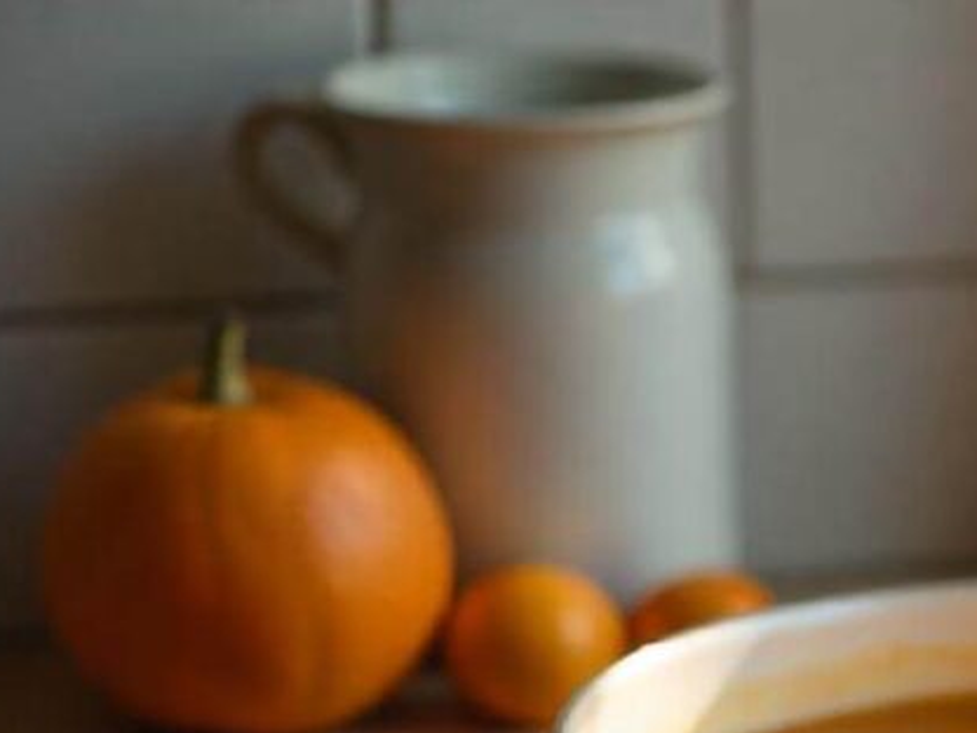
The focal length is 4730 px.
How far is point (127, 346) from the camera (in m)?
1.250
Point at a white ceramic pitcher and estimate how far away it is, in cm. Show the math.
Location: (534, 294)
Endpoints: (407, 55), (677, 569)
Span in pixels = sqrt((677 - 407)**2 + (569 - 55)**2) = 581 px
Physical span ~ 14.8 cm
Distance = focal length * physical span / span in pixels = 4730 * 14.8 / 581 = 120.5 cm
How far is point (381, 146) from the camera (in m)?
1.187
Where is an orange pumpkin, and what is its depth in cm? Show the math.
Location: (247, 550)
Endpoints: (45, 541), (449, 567)
Span in pixels = sqrt((449 - 45)**2 + (567 - 541)**2) = 405 px
Physical span ~ 9.9 cm
Distance = focal length * physical span / span in pixels = 4730 * 9.9 / 405 = 115.6 cm
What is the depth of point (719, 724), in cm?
103.1
